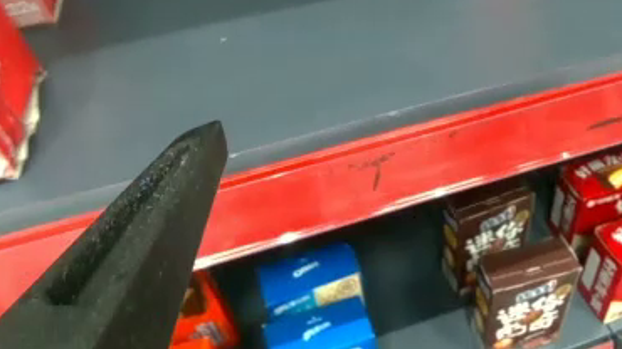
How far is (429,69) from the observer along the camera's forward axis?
0.30m

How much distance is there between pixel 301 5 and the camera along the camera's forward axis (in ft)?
1.22

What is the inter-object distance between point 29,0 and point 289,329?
1.084 feet

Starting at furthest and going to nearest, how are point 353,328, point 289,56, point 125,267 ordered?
point 353,328 → point 289,56 → point 125,267

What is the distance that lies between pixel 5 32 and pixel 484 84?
247 mm

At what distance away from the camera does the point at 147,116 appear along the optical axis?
1.021ft

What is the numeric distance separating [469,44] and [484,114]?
58 mm

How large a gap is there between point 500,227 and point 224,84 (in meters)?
0.38

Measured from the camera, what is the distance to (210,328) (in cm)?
61.4

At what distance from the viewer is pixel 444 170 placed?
288 mm

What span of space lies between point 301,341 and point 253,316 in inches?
7.04

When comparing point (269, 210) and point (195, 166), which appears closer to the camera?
point (195, 166)

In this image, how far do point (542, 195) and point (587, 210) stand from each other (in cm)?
8.5

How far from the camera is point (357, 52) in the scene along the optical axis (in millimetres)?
325

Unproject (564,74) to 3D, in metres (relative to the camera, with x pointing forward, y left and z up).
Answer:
(0.287, -0.136, 0.054)

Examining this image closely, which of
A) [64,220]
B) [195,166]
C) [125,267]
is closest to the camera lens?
[125,267]

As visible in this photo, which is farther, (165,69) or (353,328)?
(353,328)

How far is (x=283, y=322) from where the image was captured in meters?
0.53

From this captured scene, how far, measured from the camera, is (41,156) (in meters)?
0.30

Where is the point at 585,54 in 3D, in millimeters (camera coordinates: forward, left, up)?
(295, -153, 67)

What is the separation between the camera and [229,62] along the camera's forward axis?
1.104ft

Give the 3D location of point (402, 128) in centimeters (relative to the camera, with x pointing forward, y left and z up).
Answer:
(27.9, -4.6, 2.3)

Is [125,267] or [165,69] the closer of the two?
[125,267]
